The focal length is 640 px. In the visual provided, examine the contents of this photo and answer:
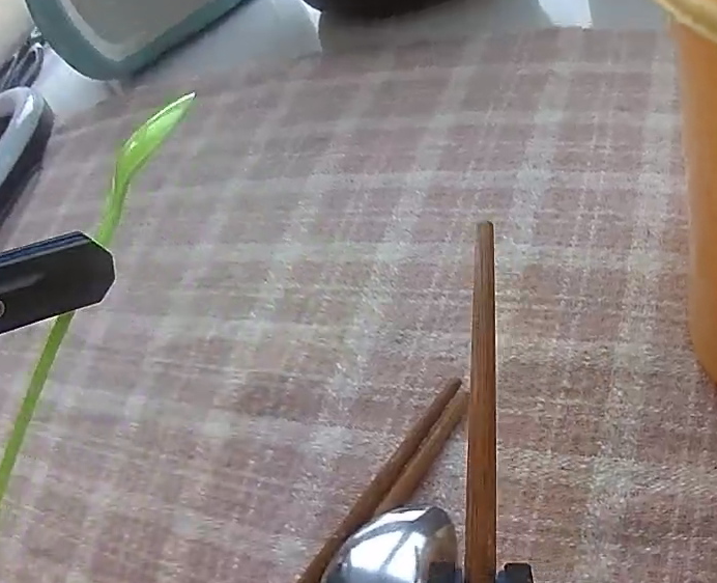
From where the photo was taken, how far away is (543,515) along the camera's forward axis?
171 mm

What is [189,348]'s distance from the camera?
265 millimetres

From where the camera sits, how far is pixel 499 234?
0.236 meters

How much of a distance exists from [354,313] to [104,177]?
9.10 inches

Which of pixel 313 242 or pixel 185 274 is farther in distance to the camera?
pixel 185 274

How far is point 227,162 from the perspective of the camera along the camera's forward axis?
13.03 inches

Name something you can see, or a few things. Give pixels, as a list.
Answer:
- wooden chopstick [481,417]

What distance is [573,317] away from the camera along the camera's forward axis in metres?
0.205

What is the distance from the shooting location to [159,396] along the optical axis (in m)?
0.256

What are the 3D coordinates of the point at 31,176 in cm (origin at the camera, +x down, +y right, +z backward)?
(-9.6, -24.9, -43.6)

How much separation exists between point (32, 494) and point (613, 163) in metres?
0.290

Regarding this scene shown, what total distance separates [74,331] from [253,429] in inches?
5.41

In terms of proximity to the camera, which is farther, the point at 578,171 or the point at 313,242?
the point at 313,242

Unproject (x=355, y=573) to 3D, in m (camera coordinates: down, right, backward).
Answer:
(0.080, -0.002, -0.171)

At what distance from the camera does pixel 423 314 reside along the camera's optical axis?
22.8cm

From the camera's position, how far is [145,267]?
308 mm

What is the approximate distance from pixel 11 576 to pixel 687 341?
29.3 centimetres

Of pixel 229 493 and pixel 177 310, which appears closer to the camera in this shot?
pixel 229 493
